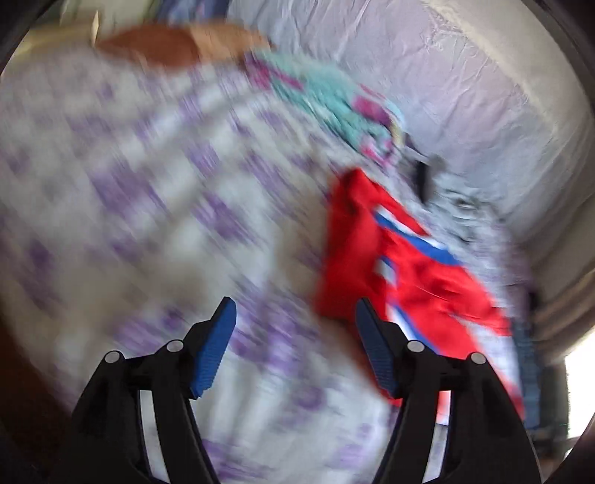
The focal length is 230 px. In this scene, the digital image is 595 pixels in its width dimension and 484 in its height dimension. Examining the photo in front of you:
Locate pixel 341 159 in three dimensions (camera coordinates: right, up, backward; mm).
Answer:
(83, 152, -382)

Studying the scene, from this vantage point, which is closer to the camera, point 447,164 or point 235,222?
point 235,222

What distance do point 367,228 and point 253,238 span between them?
105mm

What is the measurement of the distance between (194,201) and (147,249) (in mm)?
59

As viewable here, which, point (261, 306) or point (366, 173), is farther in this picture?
point (366, 173)

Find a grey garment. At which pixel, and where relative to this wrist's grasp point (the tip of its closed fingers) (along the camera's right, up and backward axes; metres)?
[457,197], offset (0.468, 0.170, -0.396)

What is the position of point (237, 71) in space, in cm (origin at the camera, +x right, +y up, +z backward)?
(-13.4, 40.5, -41.0)

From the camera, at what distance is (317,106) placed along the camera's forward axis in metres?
0.443

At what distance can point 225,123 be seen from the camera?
25.5cm

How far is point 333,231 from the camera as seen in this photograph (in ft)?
0.753

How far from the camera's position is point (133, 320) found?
96mm

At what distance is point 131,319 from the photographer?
9.6cm

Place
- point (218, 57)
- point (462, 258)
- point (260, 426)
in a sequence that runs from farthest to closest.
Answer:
point (462, 258), point (218, 57), point (260, 426)

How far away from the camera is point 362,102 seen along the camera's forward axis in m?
0.412

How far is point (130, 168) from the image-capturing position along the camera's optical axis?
0.146 m

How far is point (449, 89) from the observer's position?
21.56 inches

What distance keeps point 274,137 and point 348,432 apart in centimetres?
35.2

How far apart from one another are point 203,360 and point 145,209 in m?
0.119
